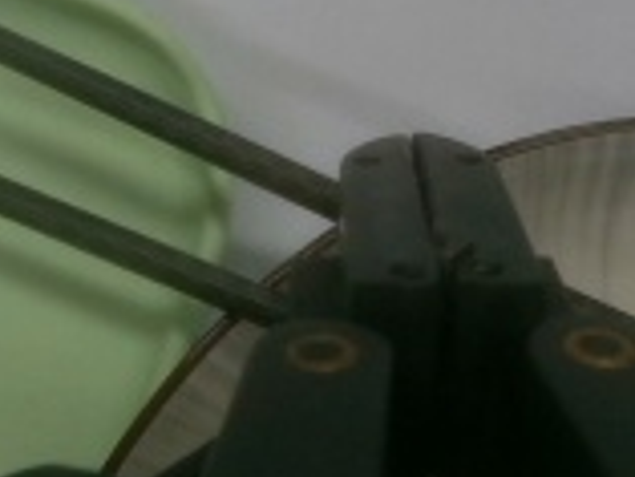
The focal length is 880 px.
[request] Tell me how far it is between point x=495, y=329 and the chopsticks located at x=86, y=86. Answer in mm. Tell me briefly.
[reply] The actual distance between point x=495, y=329 and the chopsticks located at x=86, y=86 is close to 88 mm.
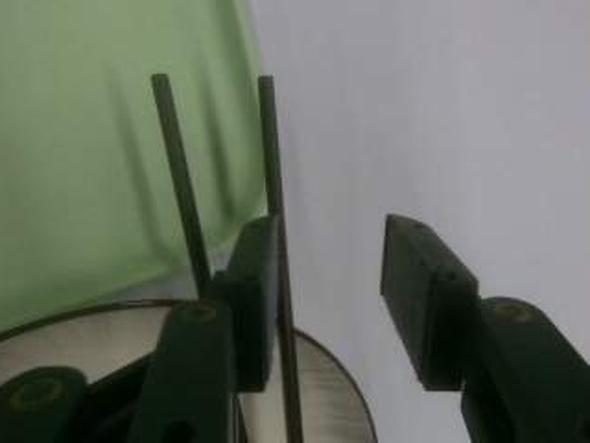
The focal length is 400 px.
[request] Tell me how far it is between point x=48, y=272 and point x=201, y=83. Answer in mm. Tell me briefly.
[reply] The actual distance between point x=48, y=272 and point x=201, y=83 is close to 74 mm.
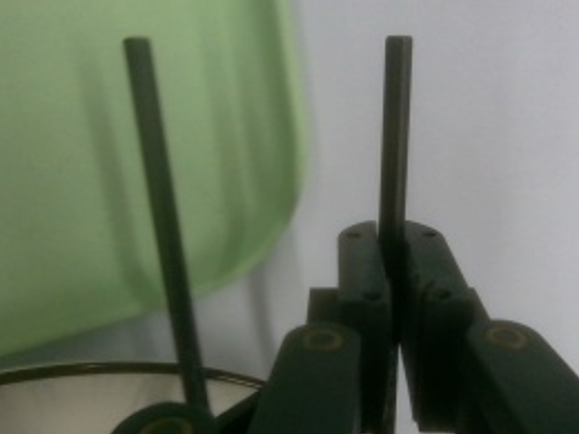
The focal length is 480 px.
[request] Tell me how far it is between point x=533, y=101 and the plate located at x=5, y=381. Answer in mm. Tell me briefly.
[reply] The actual distance between point x=533, y=101 and the plate located at x=5, y=381 is close to 164 mm.
